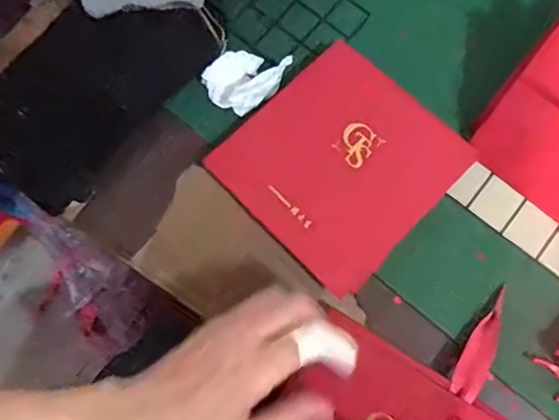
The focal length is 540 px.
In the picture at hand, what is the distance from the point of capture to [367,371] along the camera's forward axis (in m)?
0.386

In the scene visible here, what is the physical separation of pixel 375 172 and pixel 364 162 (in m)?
0.011

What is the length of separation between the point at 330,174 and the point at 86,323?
53.3 centimetres

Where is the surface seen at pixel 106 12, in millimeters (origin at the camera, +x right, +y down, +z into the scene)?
(-115, -136, 379)

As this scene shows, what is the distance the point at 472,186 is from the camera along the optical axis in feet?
1.308

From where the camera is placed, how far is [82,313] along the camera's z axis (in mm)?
785

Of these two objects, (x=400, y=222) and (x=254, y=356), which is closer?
(x=254, y=356)

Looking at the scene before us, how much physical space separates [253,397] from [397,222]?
163 millimetres

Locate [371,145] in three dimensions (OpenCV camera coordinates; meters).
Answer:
(0.069, -0.047, 0.386)

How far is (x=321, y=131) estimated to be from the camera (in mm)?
393

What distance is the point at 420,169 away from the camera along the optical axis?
15.06 inches

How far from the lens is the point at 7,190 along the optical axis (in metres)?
0.782

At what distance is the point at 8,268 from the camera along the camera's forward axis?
3.078 feet

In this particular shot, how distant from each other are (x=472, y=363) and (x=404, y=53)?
0.246m

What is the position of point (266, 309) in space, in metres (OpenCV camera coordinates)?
(-0.005, 0.056, 0.321)

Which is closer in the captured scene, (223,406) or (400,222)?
(223,406)

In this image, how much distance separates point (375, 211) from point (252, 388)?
157mm

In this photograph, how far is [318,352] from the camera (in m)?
0.309

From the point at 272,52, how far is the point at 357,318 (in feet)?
0.722

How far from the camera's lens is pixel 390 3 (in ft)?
1.445
